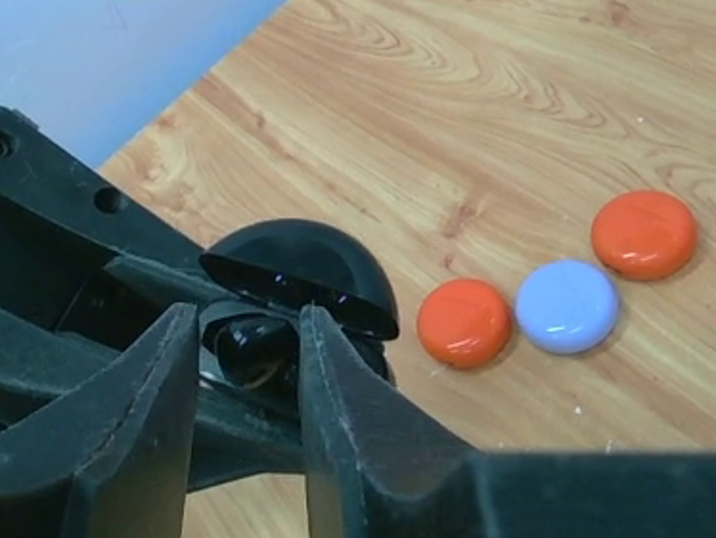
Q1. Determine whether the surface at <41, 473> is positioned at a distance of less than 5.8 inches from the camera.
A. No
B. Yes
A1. B

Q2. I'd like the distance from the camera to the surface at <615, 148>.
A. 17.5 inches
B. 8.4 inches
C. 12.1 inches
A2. A

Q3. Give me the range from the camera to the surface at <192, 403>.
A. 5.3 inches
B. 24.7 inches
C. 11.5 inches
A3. A

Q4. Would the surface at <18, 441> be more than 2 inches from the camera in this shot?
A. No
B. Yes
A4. B

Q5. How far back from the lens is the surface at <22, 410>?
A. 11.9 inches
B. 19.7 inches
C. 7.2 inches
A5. C

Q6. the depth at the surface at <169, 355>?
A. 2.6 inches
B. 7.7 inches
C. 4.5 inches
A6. C

